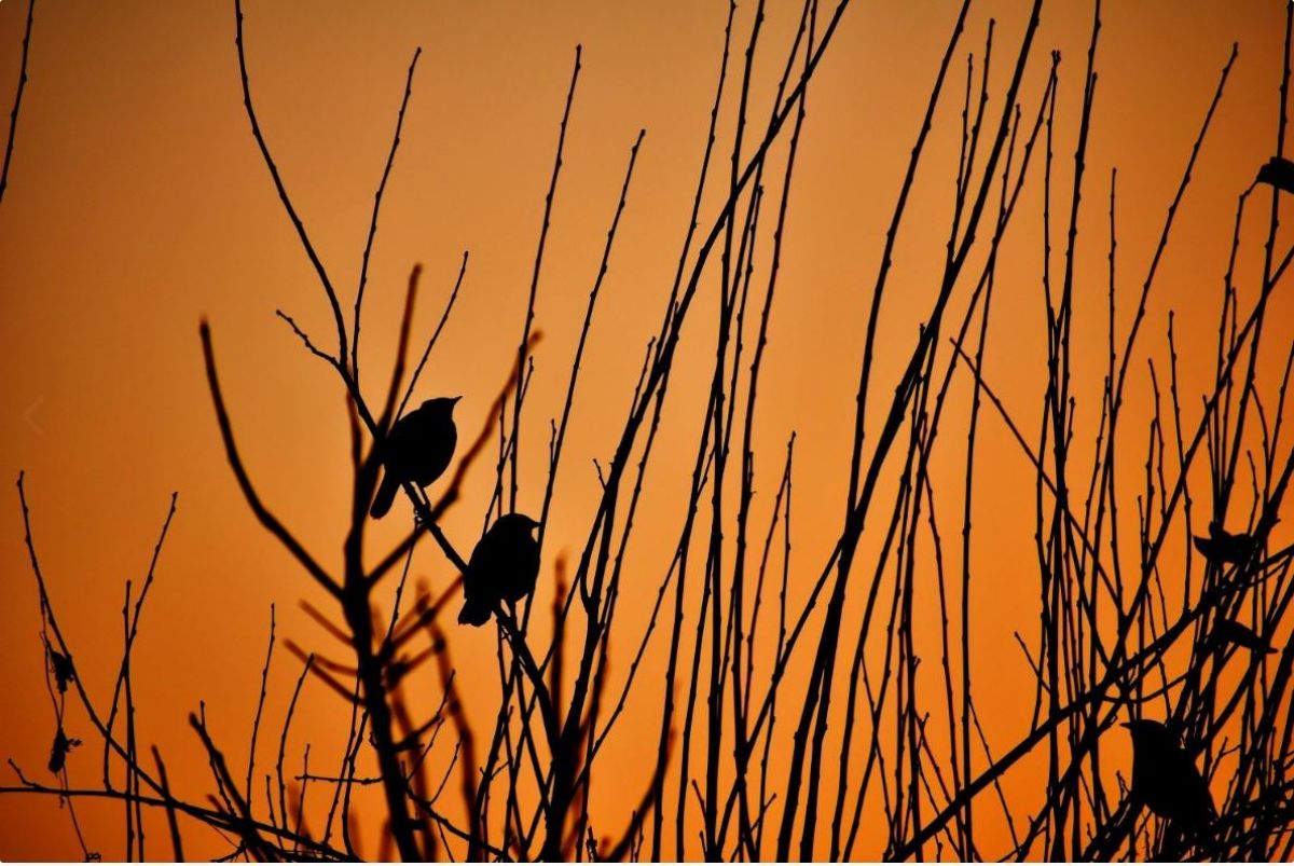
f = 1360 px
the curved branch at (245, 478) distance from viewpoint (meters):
1.21
